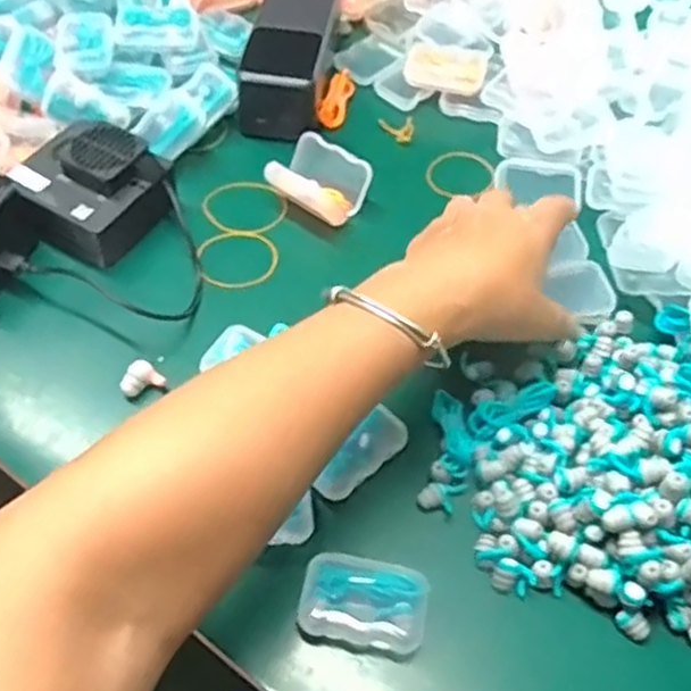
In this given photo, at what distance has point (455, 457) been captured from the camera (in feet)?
1.26

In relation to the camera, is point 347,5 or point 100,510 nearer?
point 100,510

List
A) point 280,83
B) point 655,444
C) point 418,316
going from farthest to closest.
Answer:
point 280,83
point 655,444
point 418,316

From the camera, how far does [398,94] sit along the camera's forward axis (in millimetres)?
566

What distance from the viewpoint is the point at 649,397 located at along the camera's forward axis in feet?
1.30

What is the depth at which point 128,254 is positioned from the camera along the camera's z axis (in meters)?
0.48

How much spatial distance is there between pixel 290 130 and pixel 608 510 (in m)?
0.32

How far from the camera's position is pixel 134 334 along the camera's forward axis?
17.32 inches

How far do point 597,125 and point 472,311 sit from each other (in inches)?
9.59

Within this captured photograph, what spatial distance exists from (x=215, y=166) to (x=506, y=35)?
0.757 feet

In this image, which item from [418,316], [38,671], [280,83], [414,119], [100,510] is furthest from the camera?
[414,119]

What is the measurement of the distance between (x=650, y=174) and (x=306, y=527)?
302 millimetres

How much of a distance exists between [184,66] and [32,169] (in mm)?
129

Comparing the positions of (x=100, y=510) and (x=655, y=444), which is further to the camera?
(x=655, y=444)

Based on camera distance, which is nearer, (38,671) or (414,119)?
(38,671)

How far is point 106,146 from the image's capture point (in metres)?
0.46

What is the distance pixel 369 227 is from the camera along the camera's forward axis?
532 mm

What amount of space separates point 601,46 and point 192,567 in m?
0.50

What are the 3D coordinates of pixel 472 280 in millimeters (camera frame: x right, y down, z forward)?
(57, -30, 359)

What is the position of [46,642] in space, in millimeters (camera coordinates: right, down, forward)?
(-81, 80, 212)

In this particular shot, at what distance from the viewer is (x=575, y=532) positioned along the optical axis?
35.8 centimetres

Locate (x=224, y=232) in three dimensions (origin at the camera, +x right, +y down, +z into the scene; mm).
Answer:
(-74, -69, 484)

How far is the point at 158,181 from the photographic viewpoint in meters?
0.47
